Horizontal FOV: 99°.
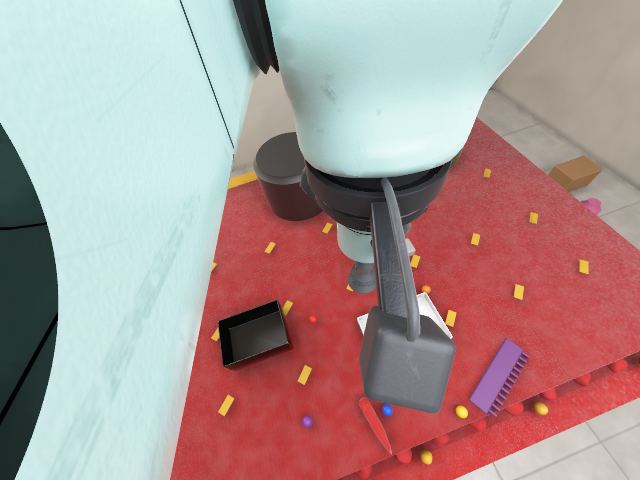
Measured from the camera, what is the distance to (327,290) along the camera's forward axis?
0.875 m

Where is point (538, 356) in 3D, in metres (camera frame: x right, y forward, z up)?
(0.566, 0.706, -0.302)

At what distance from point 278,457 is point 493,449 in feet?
1.711

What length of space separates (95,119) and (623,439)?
6.223 feet

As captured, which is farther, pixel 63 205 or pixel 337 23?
pixel 337 23

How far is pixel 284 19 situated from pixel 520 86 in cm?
310.0

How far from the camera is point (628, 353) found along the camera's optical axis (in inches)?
27.01

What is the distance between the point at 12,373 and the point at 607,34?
9.072ft

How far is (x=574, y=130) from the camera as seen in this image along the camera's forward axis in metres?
2.033

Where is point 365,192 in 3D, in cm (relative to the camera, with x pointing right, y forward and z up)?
(1.9, 11.2, 2.0)

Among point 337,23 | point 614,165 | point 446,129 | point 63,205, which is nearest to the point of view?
point 63,205

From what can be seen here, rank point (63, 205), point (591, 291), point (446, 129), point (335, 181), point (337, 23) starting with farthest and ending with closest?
point (591, 291) > point (335, 181) > point (446, 129) > point (337, 23) > point (63, 205)

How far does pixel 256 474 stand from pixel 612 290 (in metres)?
1.070

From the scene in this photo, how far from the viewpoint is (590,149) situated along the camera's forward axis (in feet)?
6.478

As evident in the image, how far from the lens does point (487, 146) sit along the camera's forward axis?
1.146 m

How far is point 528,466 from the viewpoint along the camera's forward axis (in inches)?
44.31

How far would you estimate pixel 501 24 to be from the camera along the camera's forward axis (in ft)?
0.218

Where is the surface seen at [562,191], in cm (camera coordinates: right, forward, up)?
(87.0, 97.7, 17.4)

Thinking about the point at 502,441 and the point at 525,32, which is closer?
the point at 525,32

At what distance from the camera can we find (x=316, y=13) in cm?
6.0

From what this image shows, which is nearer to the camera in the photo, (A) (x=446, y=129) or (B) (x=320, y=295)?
(A) (x=446, y=129)

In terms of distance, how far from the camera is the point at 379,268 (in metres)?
0.101

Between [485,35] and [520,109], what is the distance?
10.043 feet
